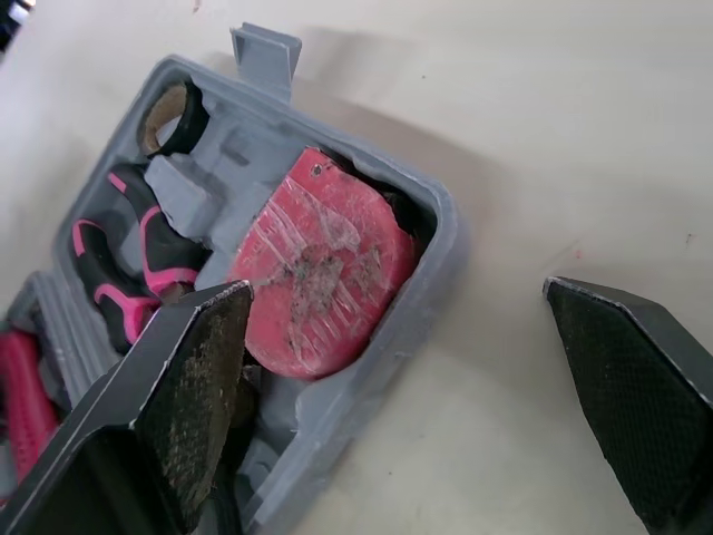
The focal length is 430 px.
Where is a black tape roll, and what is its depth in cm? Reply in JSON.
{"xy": [182, 100], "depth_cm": 18.8}
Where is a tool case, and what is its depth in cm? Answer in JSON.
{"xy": [212, 190], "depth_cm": 16.5}
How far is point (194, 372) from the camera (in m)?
0.07
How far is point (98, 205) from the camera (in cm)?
20.9
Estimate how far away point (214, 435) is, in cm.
7.5
